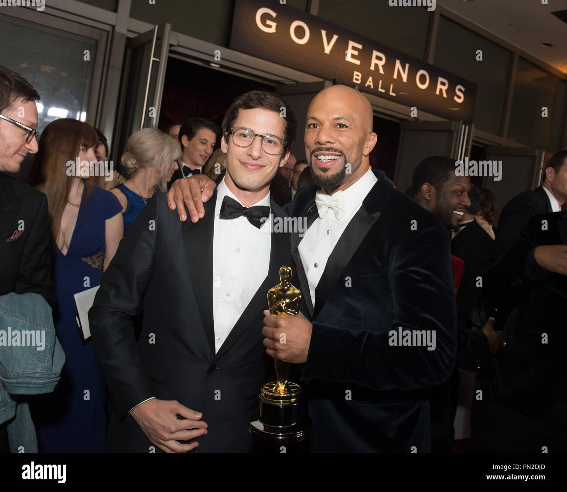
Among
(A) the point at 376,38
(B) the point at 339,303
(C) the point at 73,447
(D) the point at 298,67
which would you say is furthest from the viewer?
(A) the point at 376,38

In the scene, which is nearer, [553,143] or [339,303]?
[339,303]

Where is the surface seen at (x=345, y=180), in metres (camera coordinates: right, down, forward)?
(0.20, -0.21, 1.57)

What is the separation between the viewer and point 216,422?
4.87 feet

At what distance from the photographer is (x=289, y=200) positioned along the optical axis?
9.77ft

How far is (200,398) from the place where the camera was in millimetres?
1485

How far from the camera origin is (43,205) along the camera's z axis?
1.63 m

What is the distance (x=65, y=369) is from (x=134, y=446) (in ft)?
3.62

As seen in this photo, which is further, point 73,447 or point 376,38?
point 376,38

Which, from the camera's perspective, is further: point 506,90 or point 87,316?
point 506,90

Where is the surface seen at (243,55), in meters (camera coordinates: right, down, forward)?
(-0.46, -2.18, 5.46)

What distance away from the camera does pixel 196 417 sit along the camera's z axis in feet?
4.65

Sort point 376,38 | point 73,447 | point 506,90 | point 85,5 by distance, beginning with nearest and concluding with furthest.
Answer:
point 73,447 < point 85,5 < point 376,38 < point 506,90

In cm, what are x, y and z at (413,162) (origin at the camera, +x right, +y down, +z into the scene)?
(191, -122, 702)

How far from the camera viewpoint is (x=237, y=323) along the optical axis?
1503 mm

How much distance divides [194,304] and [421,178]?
1.74 metres

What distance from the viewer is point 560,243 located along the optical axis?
186cm

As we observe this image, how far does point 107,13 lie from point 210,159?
250cm

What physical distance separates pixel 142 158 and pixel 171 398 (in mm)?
2162

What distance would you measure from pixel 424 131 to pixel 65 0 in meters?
4.82

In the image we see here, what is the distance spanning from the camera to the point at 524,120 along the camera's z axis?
30.4 feet

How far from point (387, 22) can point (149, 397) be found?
22.8 feet

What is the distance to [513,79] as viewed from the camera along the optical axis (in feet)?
28.8
